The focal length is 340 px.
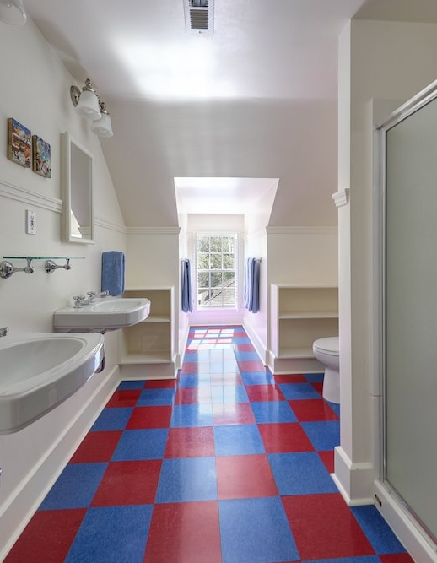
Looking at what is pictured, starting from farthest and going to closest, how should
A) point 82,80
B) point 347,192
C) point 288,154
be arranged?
point 288,154 > point 82,80 > point 347,192

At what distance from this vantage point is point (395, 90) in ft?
5.38

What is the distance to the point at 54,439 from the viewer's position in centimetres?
182

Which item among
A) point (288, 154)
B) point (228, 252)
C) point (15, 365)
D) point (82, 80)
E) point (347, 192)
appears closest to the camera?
point (15, 365)

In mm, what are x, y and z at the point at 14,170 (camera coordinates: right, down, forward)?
(-897, -489, 1516)

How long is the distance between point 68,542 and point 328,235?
3357mm

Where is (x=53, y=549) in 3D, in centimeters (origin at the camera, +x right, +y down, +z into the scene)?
(-66, 107, 133)

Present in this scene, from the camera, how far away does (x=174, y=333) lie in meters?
3.35

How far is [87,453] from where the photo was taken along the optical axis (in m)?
2.01

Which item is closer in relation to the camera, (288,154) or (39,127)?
(39,127)

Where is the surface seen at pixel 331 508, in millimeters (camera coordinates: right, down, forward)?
(524, 1049, 1541)

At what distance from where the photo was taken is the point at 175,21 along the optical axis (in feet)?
5.53

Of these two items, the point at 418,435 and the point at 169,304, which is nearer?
the point at 418,435

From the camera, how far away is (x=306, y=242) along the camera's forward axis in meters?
3.69

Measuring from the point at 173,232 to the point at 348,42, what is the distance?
2.27 meters

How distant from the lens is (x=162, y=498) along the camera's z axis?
161cm

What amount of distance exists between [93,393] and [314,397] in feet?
5.74

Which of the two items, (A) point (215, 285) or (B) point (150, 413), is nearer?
(B) point (150, 413)

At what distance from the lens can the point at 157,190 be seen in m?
3.16

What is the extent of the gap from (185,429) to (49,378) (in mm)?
1602

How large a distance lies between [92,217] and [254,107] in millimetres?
1419

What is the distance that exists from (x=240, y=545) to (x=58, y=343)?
1.08m

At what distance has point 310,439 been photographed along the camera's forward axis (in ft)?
7.04
